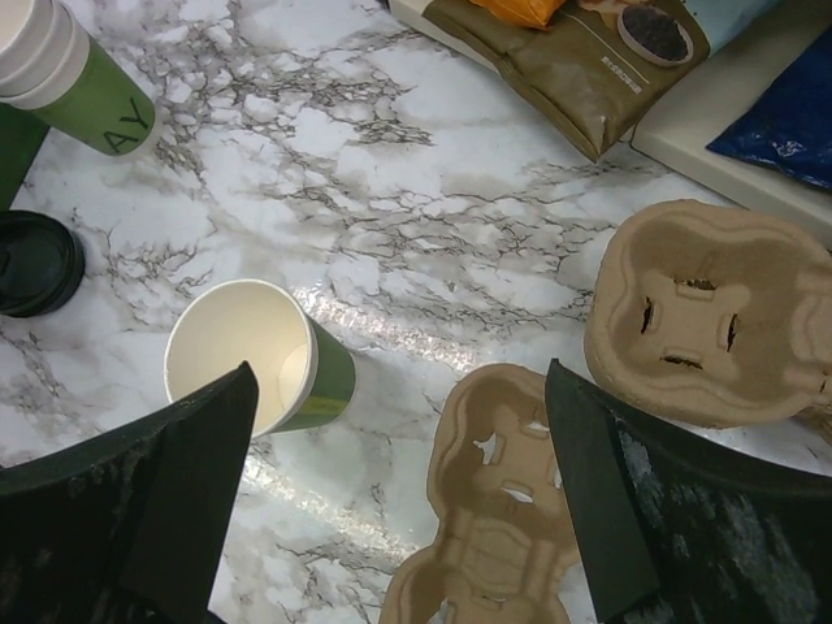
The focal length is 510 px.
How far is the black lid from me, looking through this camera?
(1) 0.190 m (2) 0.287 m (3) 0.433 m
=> (3) 0.433 m
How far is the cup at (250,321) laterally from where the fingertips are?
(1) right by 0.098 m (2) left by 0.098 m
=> (2) left by 0.098 m
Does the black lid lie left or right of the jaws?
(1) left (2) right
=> (1) left
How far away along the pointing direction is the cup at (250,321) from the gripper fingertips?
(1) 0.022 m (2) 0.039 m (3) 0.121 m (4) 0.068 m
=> (3) 0.121 m
